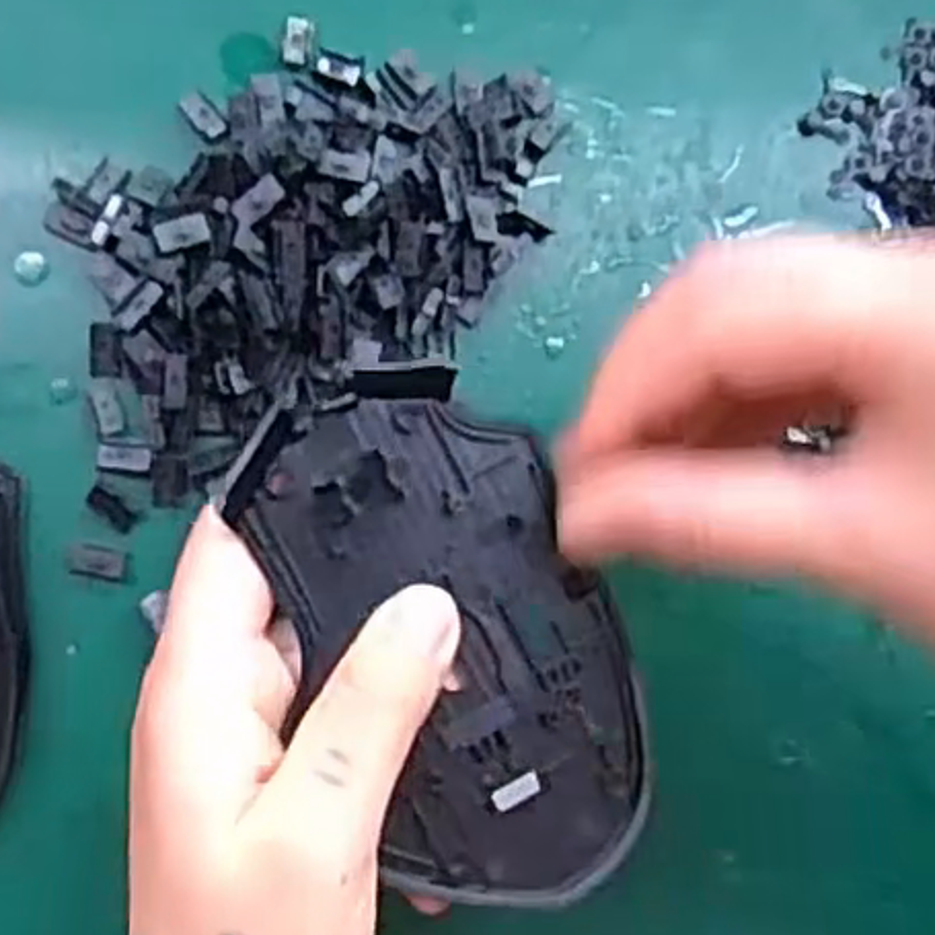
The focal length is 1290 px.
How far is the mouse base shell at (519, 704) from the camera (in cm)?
27.3
